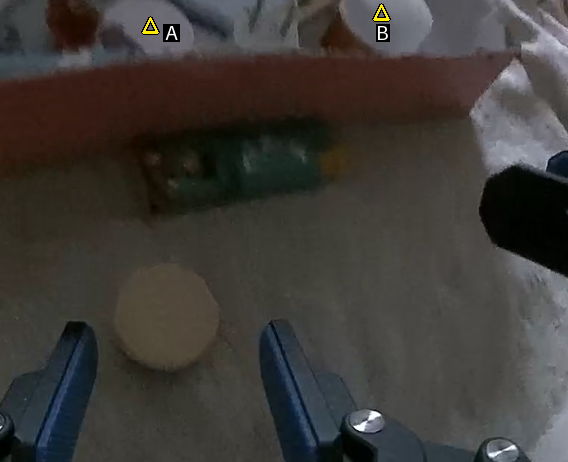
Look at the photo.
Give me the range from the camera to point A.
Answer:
Approx. 0.17 metres
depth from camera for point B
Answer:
Approx. 0.18 metres
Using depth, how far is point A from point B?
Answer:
Approx. 0.10 metres
